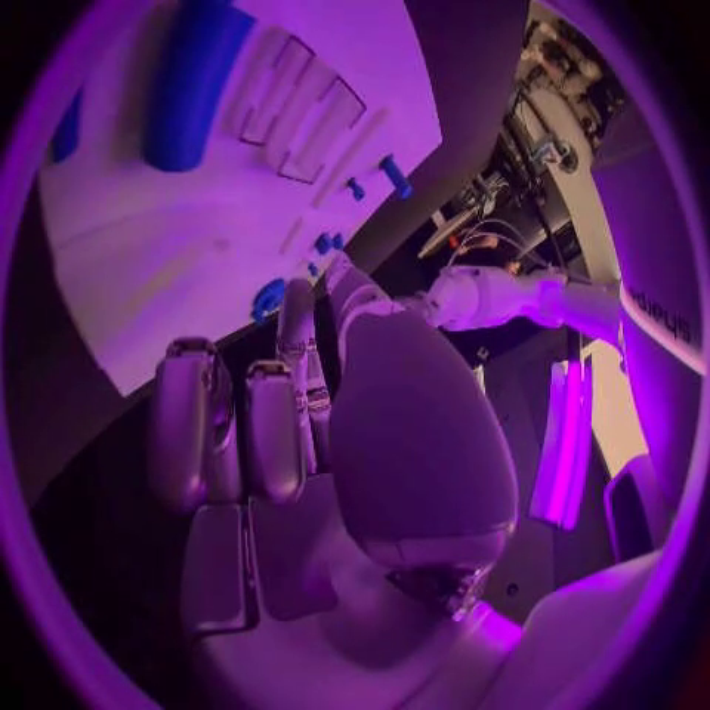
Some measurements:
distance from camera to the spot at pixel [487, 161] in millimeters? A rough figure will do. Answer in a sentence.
In this image, the depth of the spot at pixel [487, 161] is roughly 405 mm.

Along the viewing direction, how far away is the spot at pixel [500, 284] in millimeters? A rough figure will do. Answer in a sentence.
The spot at pixel [500, 284] has a depth from the camera of 363 mm.

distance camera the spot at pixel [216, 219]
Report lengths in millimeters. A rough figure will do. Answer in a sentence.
The estimated depth of the spot at pixel [216, 219] from the camera is 121 mm.

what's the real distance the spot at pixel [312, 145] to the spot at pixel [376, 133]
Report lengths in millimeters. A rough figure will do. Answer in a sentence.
The spot at pixel [312, 145] and the spot at pixel [376, 133] sit about 82 mm from each other.

